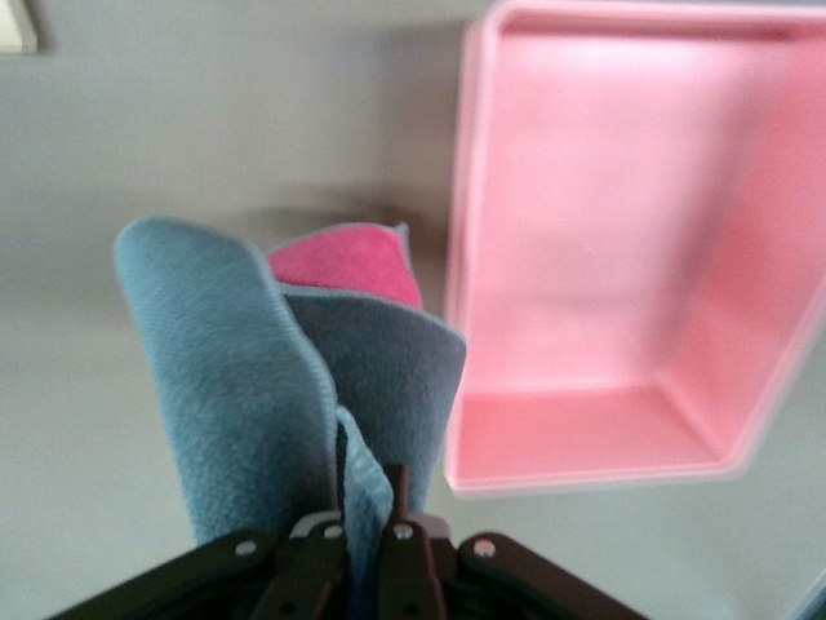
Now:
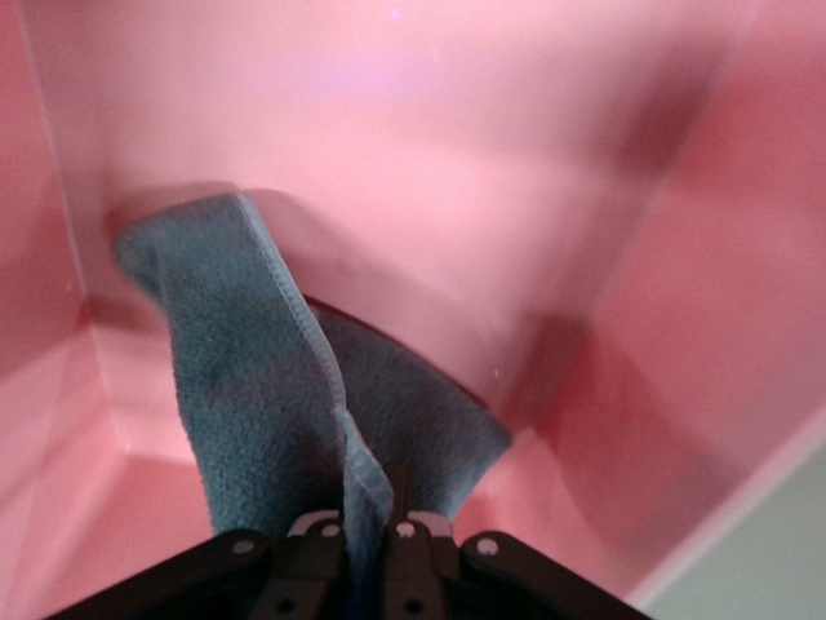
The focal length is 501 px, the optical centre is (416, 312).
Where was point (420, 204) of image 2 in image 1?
[627, 205]
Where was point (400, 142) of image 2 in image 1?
[619, 177]
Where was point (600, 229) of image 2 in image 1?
[716, 199]
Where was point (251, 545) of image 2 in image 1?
on the gripper
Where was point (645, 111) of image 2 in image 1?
[732, 140]
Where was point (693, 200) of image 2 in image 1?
[765, 175]
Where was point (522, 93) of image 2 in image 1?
[675, 144]
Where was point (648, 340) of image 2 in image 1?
[757, 246]
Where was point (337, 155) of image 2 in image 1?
[589, 189]
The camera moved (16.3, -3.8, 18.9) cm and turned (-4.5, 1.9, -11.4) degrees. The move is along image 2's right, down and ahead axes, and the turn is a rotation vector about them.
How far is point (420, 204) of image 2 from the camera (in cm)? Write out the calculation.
In image 1: (627, 205)
Lens distortion: small
With the camera's turn undone = (627, 205) rotated by (4.5, -1.9, 11.4) degrees = (632, 208)
Disparity in x = 632 - 420 = 212 px
Pixels from centre = 632 - 416 = 216 px
Depth = (focal length * move right - pixels from centre * move ahead) / disparity = (501 * 16.3 - 216 * 18.9) / 212 = (8166.3 - 4082.4) / 212 = 4083.9 / 212 = 19.3 cm
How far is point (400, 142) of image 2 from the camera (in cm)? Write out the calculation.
In image 1: (619, 177)
Lens distortion: small
With the camera's turn undone = (619, 177) rotated by (4.5, -1.9, 11.4) degrees = (631, 178)
Disparity in x = 631 - 400 = 231 px
Pixels from centre = 631 - 416 = 215 px
Depth = (focal length * move right - pixels from centre * move ahead) / disparity = (501 * 16.3 - 215 * 18.9) / 231 = (8166.3 - 4063.5) / 231 = 4102.8 / 231 = 17.8 cm
